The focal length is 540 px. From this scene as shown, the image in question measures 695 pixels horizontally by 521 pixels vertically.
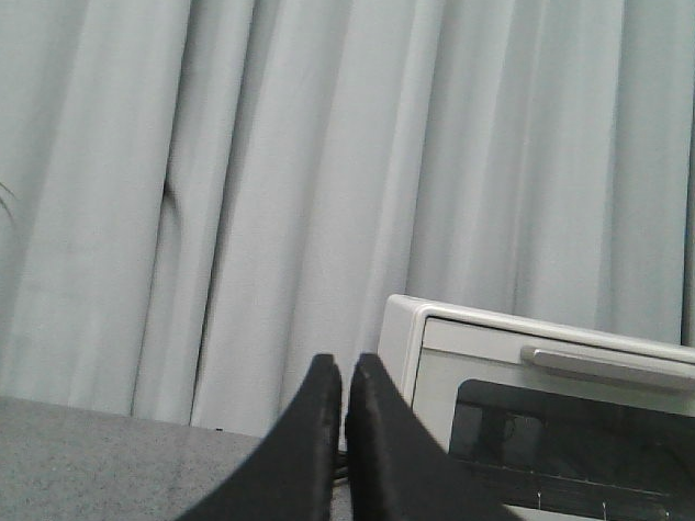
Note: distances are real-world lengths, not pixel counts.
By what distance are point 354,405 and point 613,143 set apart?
0.736 meters

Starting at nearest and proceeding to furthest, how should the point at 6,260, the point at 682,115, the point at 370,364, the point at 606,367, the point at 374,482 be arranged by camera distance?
the point at 374,482 → the point at 370,364 → the point at 606,367 → the point at 6,260 → the point at 682,115

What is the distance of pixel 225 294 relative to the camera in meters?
0.684

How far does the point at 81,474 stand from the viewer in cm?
49.4

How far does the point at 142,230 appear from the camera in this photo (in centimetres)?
67.8

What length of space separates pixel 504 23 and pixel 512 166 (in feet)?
0.615

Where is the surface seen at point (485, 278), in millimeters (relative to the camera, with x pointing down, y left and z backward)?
(23, -184, -723)

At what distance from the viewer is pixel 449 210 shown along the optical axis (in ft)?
2.398

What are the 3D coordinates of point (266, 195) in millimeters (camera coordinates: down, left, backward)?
(-83, 104, -692)

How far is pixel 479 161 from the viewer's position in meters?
0.709

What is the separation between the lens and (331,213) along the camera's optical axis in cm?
71.2

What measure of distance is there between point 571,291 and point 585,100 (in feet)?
0.840

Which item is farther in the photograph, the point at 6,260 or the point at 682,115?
the point at 682,115

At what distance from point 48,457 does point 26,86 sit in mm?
443

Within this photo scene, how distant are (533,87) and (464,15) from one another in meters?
0.135

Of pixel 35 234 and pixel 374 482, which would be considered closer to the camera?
pixel 374 482

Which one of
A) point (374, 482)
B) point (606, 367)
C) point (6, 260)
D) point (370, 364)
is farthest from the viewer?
point (6, 260)

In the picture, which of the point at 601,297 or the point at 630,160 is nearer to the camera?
the point at 601,297

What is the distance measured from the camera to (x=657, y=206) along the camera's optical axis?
0.758 m

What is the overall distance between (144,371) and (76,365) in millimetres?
80

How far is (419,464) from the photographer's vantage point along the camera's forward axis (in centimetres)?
7.4

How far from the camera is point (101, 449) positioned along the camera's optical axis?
55.7cm

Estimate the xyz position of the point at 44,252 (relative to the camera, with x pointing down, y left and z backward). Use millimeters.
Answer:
(-10, 379, -684)
